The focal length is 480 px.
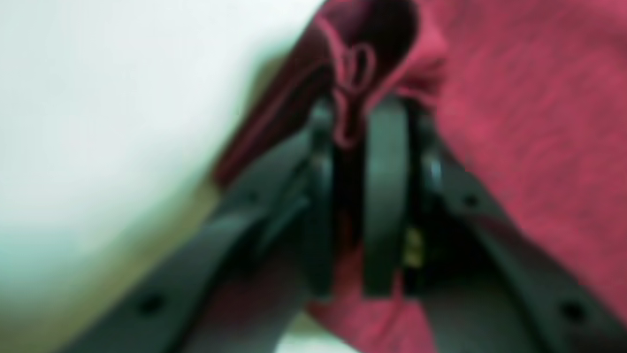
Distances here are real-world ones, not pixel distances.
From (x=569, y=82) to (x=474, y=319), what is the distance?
0.381ft

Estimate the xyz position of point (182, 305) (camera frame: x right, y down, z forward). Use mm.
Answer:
(-17, 17, 66)

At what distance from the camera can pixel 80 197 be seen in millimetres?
160

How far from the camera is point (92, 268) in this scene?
167 mm

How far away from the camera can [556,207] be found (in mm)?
168

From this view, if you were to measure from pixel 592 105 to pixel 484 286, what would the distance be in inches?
4.77

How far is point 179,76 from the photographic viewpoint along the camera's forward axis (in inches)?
5.98

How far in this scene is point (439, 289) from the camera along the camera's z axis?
9.2 cm

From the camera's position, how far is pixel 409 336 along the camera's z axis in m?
0.173

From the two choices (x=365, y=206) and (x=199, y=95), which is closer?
(x=365, y=206)

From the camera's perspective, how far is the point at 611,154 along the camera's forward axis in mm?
167

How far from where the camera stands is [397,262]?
10.3cm

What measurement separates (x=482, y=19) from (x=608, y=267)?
4.29 inches

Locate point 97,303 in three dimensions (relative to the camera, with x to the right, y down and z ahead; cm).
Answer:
(-7.2, 4.2, 17.1)

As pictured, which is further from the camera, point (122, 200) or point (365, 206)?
point (122, 200)

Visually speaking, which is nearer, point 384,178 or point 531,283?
point 531,283

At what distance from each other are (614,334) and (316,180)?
5.5cm
